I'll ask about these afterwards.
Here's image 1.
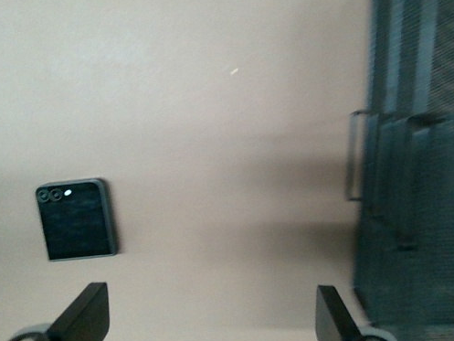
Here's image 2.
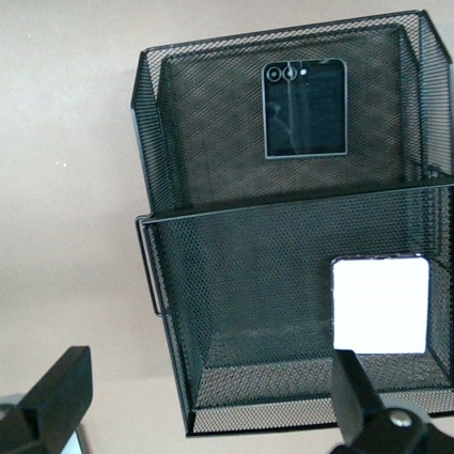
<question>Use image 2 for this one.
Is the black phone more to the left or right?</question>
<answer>right</answer>
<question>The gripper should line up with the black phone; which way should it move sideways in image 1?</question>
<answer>left</answer>
